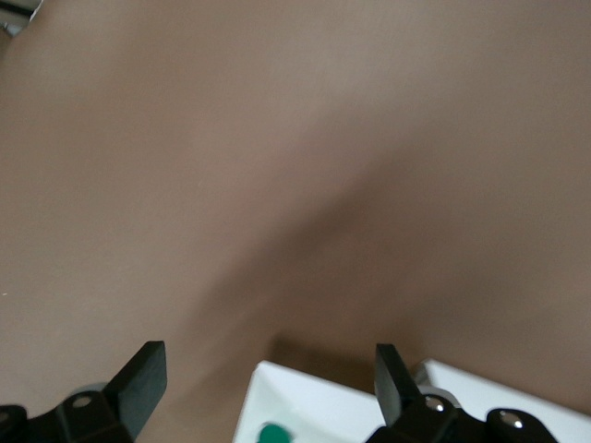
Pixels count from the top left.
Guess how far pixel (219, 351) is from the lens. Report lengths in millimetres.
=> 457 mm, roughly.
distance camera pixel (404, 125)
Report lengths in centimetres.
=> Roughly 34.9 cm from the viewpoint.
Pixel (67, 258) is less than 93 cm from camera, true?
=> yes
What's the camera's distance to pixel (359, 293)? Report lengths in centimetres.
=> Roughly 40.9 cm from the viewpoint.
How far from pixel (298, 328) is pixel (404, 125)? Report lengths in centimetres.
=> Roughly 26.0 cm in a straight line.
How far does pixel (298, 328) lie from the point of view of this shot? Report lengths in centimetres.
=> 43.3 cm, roughly.
